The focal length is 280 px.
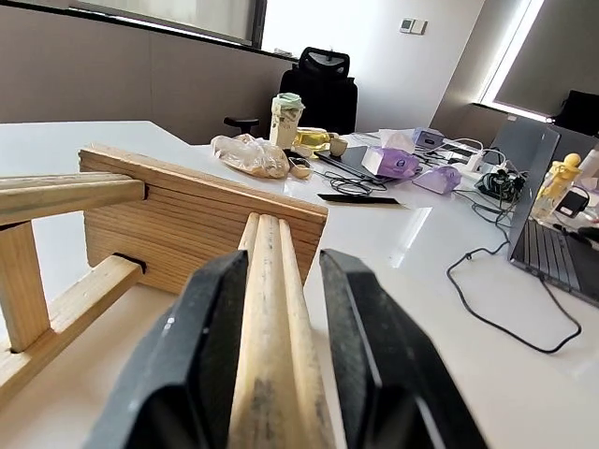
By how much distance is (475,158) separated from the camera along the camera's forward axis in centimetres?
97.3

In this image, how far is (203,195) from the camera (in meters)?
0.22

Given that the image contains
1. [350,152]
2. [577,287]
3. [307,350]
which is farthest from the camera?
[350,152]

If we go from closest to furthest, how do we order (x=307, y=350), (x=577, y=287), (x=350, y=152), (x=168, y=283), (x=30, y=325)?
1. (x=307, y=350)
2. (x=30, y=325)
3. (x=168, y=283)
4. (x=577, y=287)
5. (x=350, y=152)

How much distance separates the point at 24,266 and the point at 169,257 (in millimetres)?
94

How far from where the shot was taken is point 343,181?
2.276ft

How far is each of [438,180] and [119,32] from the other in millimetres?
1264

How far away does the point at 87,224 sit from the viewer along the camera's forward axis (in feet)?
0.77

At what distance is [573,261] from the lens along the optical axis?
1.867 ft

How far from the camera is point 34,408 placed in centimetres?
19.5

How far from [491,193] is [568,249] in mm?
270

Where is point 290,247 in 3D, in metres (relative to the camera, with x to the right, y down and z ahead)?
(-0.002, 0.004, 0.167)

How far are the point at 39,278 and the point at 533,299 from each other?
60.3cm

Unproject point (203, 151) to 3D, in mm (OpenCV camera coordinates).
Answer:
(-211, -209, 664)

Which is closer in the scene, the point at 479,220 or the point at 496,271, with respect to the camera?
the point at 496,271

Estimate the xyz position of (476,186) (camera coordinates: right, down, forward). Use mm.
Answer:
(558, -165, 868)

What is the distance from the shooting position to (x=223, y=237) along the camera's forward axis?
230mm

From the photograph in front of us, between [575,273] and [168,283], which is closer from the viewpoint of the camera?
[168,283]

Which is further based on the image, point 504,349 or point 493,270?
point 493,270

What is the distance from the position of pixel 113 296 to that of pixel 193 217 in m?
0.09

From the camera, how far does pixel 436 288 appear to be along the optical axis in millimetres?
416

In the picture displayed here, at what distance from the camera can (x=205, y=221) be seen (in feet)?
0.74
